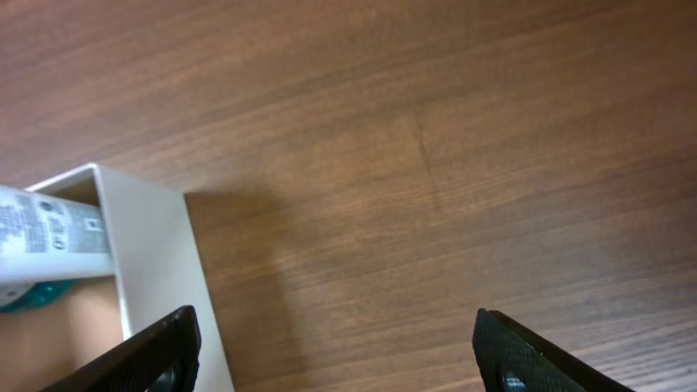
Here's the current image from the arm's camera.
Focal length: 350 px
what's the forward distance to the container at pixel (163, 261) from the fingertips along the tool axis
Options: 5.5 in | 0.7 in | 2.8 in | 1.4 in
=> 5.5 in
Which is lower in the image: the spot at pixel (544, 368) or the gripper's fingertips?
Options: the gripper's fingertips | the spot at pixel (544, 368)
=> the spot at pixel (544, 368)
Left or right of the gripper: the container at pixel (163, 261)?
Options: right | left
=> left
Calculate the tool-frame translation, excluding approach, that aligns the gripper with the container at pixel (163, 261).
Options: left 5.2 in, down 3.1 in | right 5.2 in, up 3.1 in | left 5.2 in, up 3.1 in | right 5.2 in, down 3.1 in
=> left 5.2 in, down 3.1 in
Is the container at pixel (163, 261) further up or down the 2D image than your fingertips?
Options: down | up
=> up
